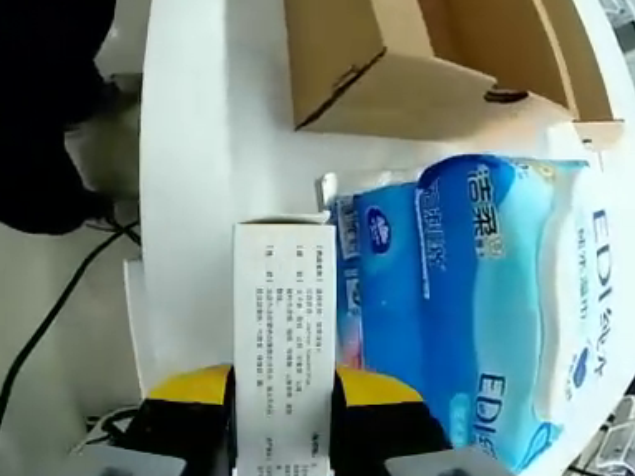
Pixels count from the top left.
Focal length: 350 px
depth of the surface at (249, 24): 0.182 m.
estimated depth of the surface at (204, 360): 0.165 m.
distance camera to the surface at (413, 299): 0.148 m.
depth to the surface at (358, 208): 0.180 m.
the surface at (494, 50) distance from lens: 0.208 m.
